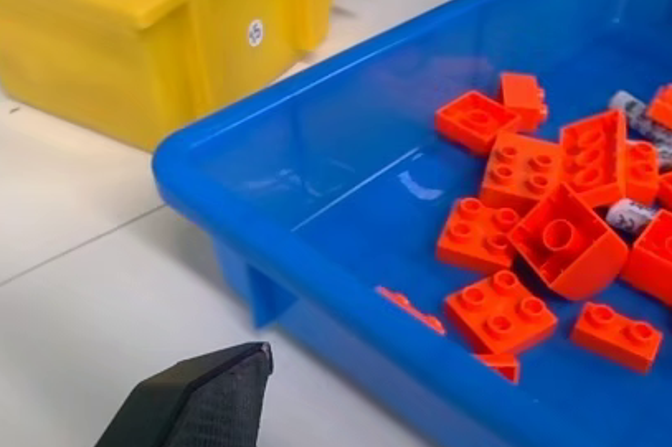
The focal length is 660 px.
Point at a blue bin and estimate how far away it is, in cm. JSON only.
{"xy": [322, 182], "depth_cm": 26.3}
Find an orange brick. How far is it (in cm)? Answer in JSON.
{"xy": [608, 334], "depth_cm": 23.3}
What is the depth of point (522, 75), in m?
0.33
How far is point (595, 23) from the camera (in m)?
0.40
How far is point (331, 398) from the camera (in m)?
0.22
